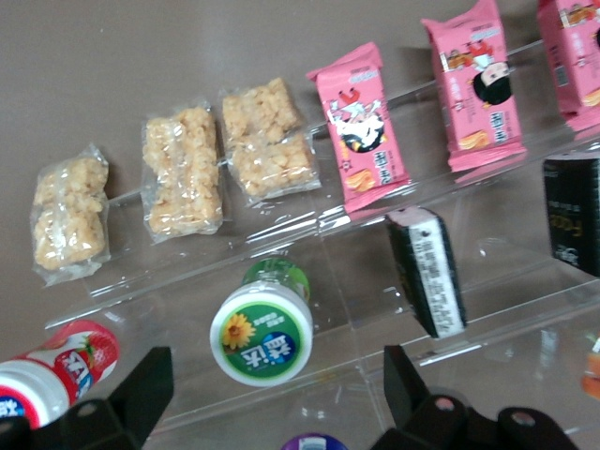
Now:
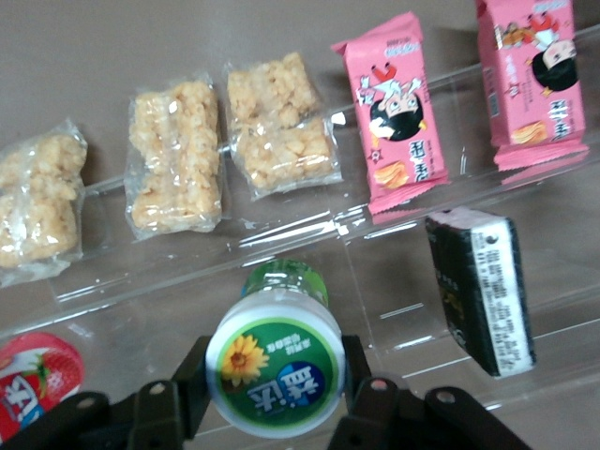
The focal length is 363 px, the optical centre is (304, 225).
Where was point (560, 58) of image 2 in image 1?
[495, 77]
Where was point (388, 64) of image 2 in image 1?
[352, 89]
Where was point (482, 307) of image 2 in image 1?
[421, 286]
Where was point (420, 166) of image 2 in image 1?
[383, 172]
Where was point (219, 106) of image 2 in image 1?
[217, 126]
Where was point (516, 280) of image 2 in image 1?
[447, 264]
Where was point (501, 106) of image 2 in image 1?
[450, 118]
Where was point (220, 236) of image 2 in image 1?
[223, 236]
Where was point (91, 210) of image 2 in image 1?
[114, 219]
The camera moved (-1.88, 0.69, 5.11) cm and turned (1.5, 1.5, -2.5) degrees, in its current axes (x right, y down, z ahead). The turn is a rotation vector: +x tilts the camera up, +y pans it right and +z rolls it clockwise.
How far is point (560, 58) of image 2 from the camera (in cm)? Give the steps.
In image 1: (495, 77)
Lens distortion: small
With the camera's turn undone = (495, 77) rotated by (-1.5, -1.5, 2.5) degrees = (487, 98)
Shift in x = 487 - 560 = -73 px
Pixels from centre = 487 - 304 = 183 px
Depth = (focal length · move right - pixels from centre · move ahead) / shift = (363 · (-1.88) - 183 · 5.11) / (-73) = (-682.44 - 935.13) / (-73) = -1617.57 / (-73) = 22.2 cm
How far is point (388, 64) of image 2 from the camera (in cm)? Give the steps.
In image 1: (352, 89)
Lens distortion: small
With the camera's turn undone = (352, 89) rotated by (-1.5, -1.5, 2.5) degrees = (348, 102)
Shift in x = 348 - 388 = -40 px
Pixels from centre = 348 - 304 = 44 px
Depth = (focal length · move right - pixels from centre · move ahead) / shift = (363 · (-1.88) - 44 · 5.11) / (-40) = (-682.44 - 224.84) / (-40) = -907.28 / (-40) = 22.7 cm
